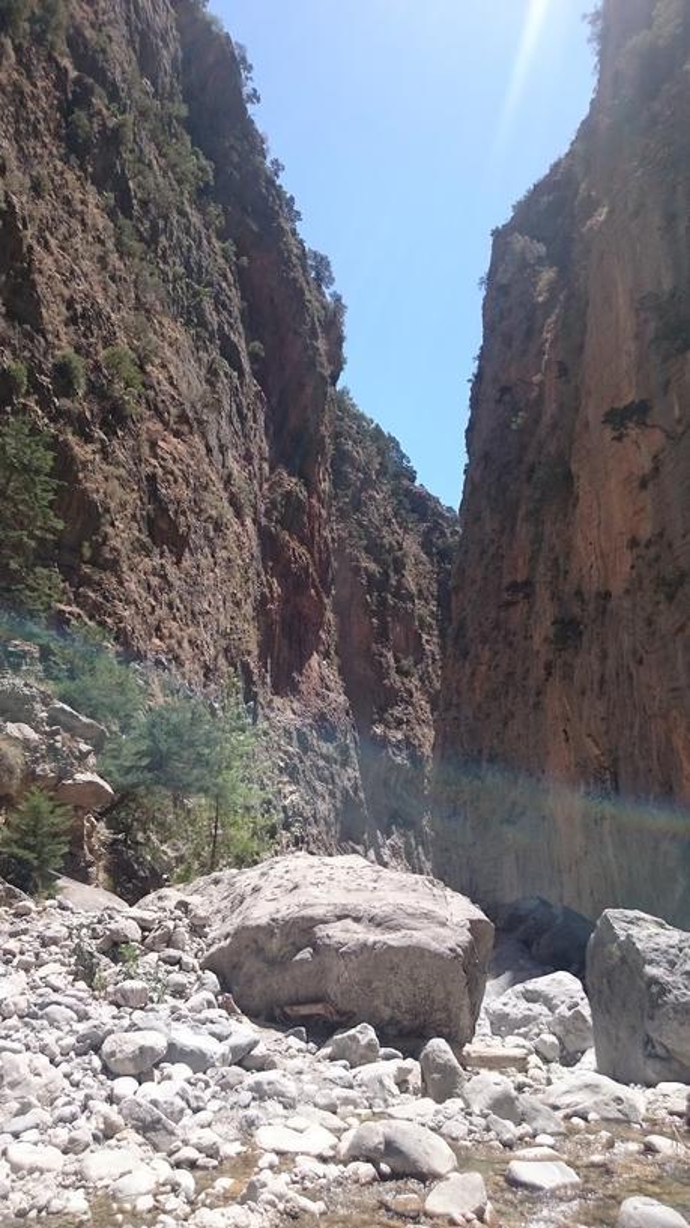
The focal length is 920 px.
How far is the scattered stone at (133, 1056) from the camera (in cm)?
476.2
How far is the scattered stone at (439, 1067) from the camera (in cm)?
524.6
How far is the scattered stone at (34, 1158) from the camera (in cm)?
374.0
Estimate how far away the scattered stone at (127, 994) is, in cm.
577.0
